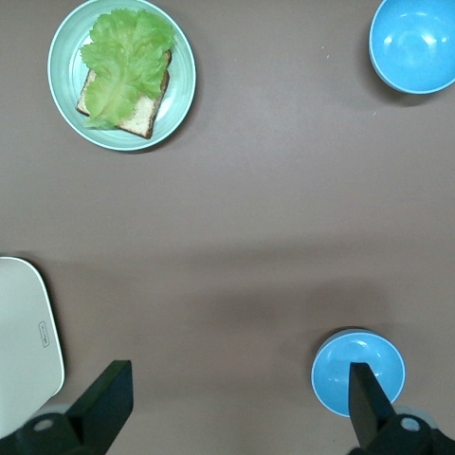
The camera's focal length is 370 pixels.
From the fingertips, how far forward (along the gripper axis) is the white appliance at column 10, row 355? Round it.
0.29m

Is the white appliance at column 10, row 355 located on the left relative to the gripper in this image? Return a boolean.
true

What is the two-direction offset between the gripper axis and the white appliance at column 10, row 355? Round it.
0.31m to the left and 0.12m down

